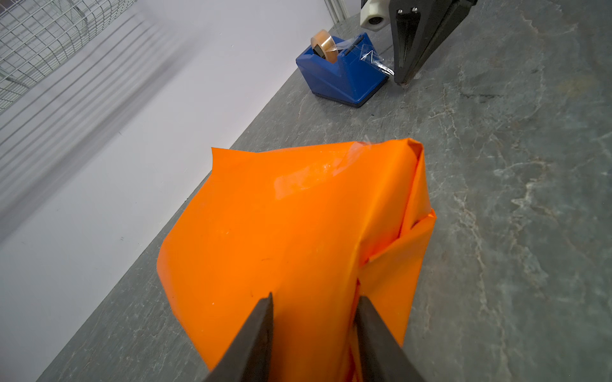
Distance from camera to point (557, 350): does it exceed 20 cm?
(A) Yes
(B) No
B
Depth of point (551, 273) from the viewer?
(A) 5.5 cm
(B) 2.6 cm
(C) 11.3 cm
C
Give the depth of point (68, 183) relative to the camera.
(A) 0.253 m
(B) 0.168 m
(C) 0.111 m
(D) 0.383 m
D
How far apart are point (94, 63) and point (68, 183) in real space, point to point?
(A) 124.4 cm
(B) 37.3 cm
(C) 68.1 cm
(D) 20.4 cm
D
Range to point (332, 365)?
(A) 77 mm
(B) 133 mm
A
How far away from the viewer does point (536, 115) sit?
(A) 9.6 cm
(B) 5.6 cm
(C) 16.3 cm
C
